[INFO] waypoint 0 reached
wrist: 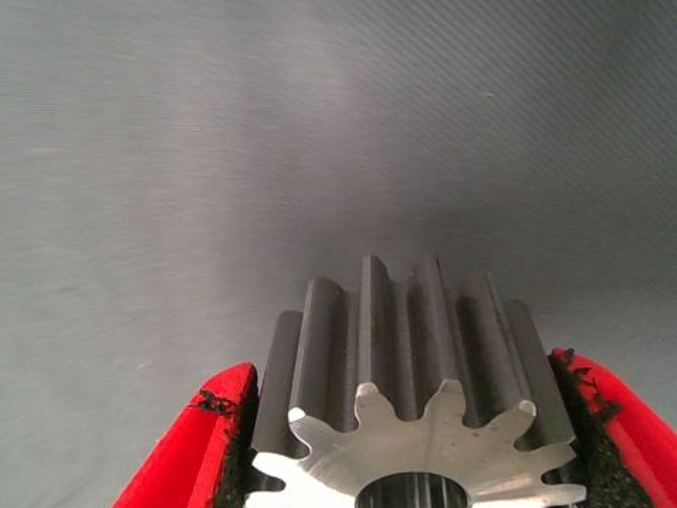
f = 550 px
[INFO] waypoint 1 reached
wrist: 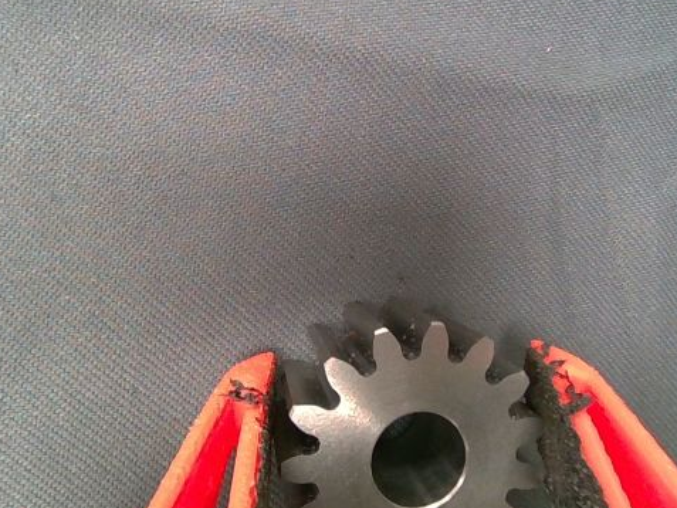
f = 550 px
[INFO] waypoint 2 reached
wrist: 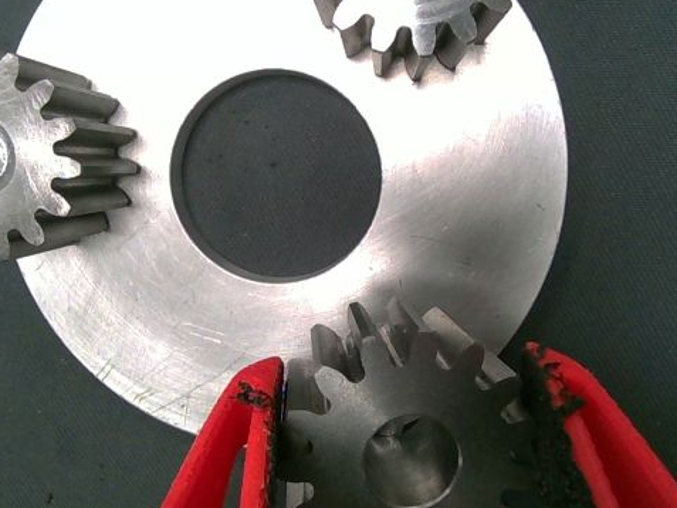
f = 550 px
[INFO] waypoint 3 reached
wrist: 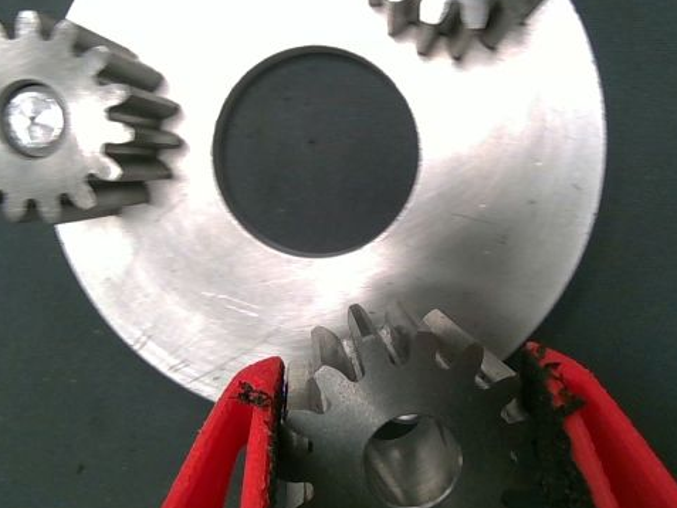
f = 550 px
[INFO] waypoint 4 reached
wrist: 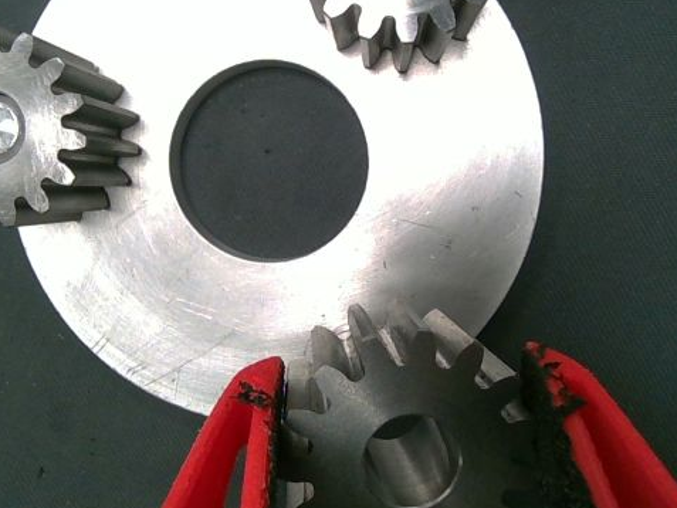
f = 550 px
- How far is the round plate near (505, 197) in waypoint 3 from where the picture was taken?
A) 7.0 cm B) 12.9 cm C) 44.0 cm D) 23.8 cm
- B
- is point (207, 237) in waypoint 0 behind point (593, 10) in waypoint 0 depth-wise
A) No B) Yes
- B
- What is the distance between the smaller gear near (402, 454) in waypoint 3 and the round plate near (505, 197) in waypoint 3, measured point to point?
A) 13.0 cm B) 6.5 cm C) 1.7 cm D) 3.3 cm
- B
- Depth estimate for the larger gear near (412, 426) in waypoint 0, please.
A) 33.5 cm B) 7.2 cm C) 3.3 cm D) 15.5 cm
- B
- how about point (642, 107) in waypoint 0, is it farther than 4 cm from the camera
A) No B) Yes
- B
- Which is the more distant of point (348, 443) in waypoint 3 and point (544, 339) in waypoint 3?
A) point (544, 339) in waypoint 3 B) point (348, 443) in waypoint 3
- A
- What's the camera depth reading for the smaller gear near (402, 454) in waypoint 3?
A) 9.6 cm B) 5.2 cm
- A
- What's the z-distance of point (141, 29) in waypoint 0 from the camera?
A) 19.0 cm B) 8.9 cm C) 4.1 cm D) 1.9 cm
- B
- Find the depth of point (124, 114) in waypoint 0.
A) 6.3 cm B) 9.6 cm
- B
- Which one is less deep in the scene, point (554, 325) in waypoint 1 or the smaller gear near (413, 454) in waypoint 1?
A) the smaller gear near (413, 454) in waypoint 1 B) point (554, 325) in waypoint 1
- A
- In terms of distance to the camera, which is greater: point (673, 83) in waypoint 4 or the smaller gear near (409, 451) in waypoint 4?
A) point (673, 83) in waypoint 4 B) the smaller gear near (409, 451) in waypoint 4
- A
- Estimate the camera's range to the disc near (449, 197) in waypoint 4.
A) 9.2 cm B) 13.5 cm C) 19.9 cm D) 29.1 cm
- B
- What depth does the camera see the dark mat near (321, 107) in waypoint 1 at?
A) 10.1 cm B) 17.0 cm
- A
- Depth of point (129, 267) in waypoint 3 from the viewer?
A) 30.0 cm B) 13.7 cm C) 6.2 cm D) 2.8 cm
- B
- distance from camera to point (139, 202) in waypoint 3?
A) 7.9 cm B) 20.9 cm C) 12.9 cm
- C
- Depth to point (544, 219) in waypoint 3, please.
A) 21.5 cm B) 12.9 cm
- B
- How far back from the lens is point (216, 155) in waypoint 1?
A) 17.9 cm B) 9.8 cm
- B
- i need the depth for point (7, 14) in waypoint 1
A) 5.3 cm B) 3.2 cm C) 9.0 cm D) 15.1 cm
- C
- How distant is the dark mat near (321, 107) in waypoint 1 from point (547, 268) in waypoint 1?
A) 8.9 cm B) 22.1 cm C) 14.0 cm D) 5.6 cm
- D
